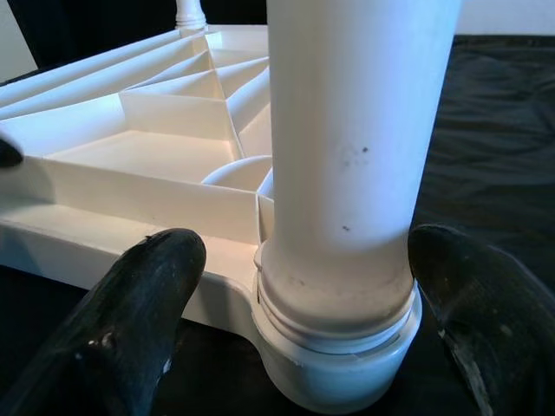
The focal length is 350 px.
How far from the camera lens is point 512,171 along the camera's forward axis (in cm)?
24.5

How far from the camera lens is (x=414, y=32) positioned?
0.066 meters

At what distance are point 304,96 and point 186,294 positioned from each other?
56 mm

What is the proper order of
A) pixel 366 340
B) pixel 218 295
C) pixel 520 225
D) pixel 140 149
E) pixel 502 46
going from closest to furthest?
pixel 366 340
pixel 218 295
pixel 520 225
pixel 140 149
pixel 502 46

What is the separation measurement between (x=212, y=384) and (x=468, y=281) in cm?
10.4

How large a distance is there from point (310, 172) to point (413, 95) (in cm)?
2.8

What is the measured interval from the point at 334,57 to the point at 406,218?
0.153 feet

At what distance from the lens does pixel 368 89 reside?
70 millimetres

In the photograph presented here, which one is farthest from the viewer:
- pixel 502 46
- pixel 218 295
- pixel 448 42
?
pixel 502 46

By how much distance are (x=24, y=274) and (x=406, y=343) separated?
199 mm

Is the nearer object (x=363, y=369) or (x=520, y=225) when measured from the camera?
(x=363, y=369)

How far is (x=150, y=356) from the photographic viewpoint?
6.8cm

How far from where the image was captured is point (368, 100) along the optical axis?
0.071 metres

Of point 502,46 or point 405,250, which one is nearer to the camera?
point 405,250

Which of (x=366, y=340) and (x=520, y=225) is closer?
(x=366, y=340)

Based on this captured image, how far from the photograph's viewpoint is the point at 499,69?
0.426 m

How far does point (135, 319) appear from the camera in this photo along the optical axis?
6.4 centimetres

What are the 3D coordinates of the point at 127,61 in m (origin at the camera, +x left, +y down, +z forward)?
(0.157, -0.145, 0.364)

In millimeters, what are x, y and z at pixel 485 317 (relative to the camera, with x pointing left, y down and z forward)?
(-40, 22, 66)

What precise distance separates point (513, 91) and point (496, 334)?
15.41 inches

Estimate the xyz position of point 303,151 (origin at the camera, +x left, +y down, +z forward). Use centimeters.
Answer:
(-0.6, -1.1, 8.1)

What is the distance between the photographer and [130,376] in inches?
2.42

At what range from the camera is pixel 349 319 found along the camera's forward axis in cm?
9.5
